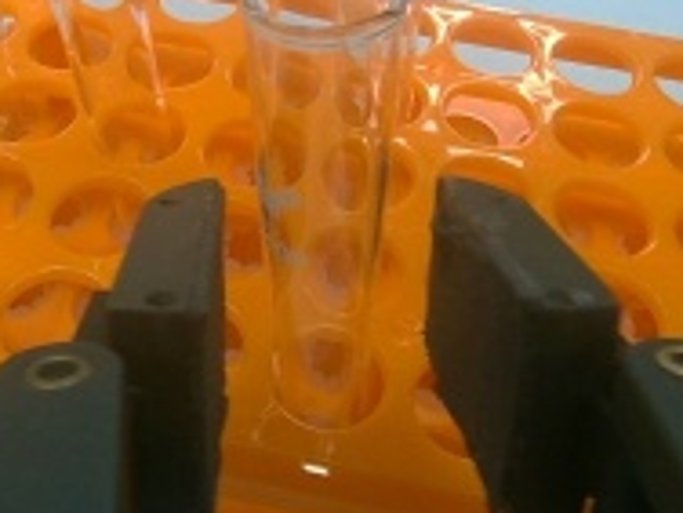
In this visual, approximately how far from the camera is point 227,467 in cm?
11.8

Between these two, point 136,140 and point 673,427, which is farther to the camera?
point 136,140

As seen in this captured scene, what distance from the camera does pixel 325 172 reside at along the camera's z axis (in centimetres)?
8.3

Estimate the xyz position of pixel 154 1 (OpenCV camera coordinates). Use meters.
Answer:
(-0.043, -0.058, 0.177)

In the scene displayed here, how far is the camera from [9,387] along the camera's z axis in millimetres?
68

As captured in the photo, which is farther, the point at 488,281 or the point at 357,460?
the point at 357,460

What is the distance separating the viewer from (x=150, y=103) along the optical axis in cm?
15.2

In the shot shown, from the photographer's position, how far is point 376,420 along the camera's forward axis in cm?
12.1

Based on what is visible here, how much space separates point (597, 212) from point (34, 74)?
11.5 centimetres

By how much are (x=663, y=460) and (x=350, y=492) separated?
59 millimetres

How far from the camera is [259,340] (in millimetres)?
127

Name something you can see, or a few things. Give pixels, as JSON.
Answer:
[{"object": "clear glass tube", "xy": [328, 161]}]

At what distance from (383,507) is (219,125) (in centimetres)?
7.9

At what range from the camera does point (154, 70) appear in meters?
0.15

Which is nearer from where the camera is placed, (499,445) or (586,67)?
(499,445)

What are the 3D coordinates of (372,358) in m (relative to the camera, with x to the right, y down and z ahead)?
(0.005, 0.016, 0.127)

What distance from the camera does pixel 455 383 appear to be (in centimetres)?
9.6

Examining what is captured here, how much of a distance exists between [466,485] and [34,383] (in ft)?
0.23
